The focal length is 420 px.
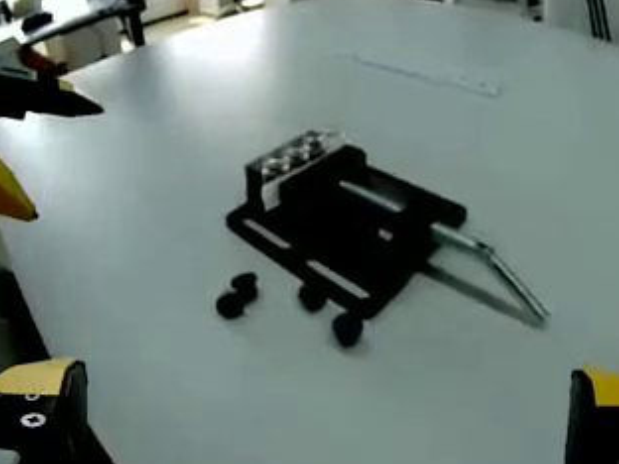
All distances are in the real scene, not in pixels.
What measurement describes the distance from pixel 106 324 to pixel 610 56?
100.5 cm

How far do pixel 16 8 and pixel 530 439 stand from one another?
12.216 feet

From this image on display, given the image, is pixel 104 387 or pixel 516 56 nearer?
pixel 104 387

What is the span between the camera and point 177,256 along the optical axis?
32.5 centimetres

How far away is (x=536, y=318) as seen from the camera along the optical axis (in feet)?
0.834

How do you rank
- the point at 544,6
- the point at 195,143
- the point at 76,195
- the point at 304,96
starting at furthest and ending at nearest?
the point at 544,6, the point at 304,96, the point at 195,143, the point at 76,195

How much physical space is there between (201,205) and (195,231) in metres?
0.036

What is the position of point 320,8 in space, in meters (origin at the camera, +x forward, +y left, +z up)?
(1.003, -0.028, 0.587)

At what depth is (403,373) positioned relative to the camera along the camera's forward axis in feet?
0.778

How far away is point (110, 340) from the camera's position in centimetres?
26.2

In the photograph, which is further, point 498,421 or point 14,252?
point 14,252

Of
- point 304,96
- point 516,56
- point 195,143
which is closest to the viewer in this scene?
point 195,143

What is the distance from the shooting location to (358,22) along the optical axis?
34.34 inches

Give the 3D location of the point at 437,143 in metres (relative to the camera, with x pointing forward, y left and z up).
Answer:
(0.435, -0.139, 0.093)

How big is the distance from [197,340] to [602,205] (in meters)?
0.369

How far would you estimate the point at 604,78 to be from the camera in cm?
58.4

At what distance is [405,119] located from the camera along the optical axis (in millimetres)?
480

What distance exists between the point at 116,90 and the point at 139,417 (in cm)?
58.6

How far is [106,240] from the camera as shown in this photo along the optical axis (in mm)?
341

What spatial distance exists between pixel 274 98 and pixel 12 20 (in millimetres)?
3259

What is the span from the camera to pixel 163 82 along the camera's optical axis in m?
0.638

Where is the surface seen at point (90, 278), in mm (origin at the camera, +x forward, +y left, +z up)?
(307, 175, -42)

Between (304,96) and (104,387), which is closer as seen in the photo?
(104,387)
